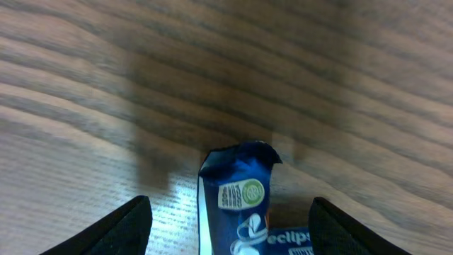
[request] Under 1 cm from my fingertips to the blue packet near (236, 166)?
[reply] Nope.
